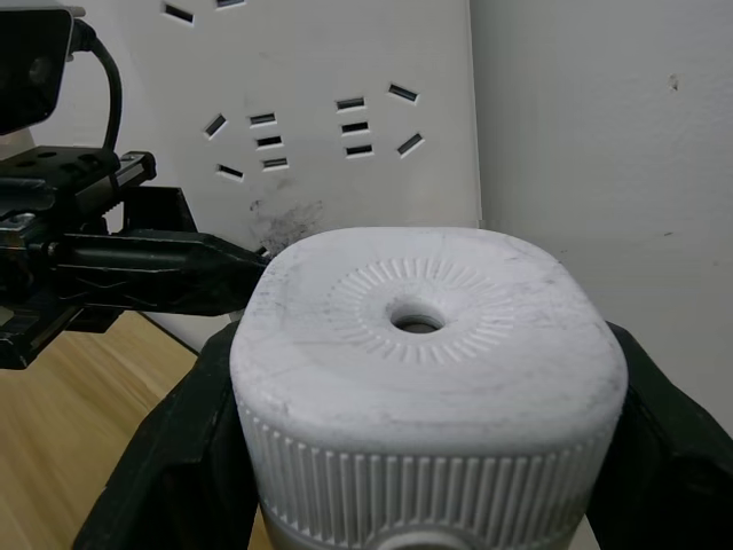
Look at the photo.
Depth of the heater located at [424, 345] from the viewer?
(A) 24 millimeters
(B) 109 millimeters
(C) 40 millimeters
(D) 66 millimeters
D
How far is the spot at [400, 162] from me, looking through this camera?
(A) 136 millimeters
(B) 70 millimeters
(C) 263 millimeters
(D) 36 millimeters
A
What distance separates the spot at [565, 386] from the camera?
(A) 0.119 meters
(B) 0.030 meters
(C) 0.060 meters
C
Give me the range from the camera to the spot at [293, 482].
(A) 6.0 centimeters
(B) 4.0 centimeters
A
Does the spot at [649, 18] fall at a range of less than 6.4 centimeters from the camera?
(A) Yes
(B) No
B
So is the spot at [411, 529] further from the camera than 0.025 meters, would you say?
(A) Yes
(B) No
A
